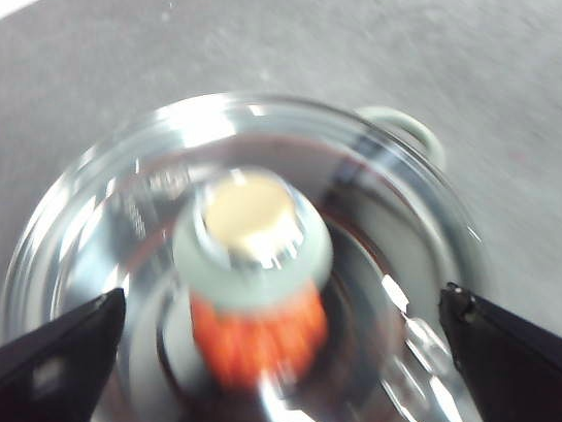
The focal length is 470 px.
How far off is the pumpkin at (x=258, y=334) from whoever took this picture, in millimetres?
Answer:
261 mm
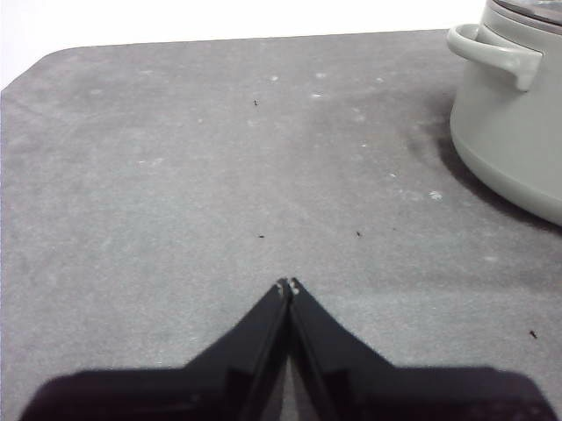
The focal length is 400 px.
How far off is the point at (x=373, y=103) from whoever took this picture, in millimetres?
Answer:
481 mm
